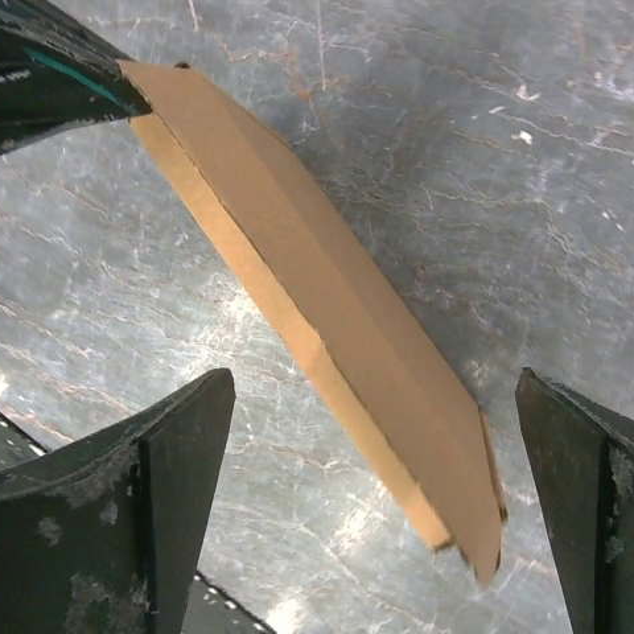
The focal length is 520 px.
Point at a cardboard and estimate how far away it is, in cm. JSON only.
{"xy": [363, 350], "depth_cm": 17.5}
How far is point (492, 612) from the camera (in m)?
0.33
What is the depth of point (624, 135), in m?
0.29
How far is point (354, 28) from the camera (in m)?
0.30
